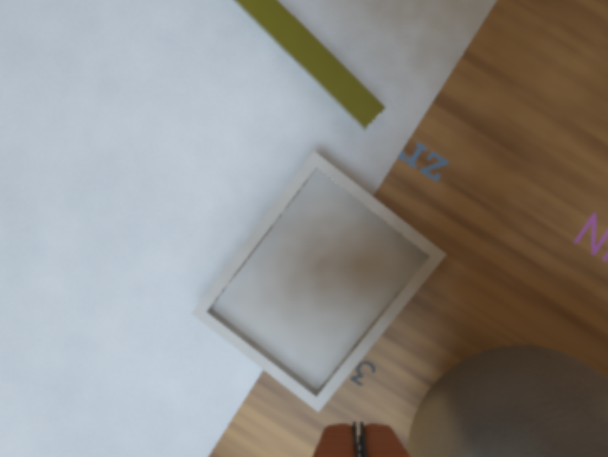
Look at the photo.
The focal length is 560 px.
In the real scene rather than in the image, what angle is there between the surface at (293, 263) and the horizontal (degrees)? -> 0
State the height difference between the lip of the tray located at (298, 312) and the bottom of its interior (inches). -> 0.3
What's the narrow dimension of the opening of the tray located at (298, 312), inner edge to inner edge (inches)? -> 2.1
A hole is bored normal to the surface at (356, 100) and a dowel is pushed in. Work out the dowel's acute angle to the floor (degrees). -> 89
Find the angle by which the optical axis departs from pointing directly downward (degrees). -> 5
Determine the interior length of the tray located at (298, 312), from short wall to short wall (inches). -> 2.8
